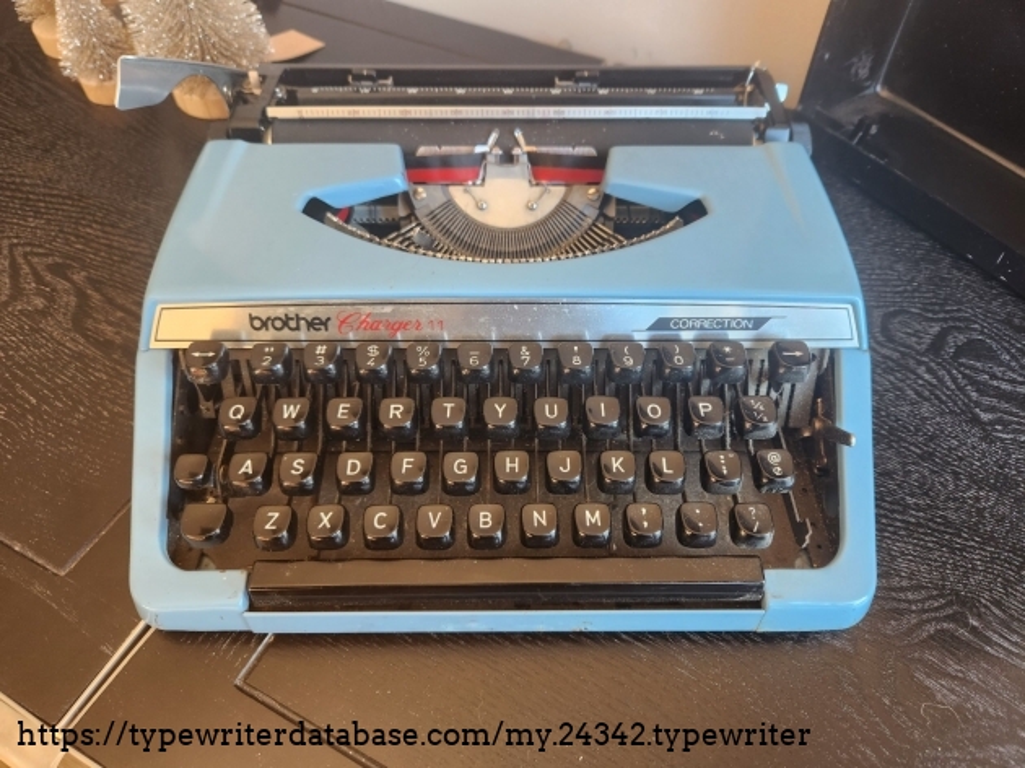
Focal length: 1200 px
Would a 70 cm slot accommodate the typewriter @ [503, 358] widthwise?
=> yes
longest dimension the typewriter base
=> approximately 29.0 cm
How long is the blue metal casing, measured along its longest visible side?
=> approximately 30.0 cm
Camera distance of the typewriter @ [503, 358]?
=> approximately 50.7 cm
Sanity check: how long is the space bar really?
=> approximately 19.9 cm
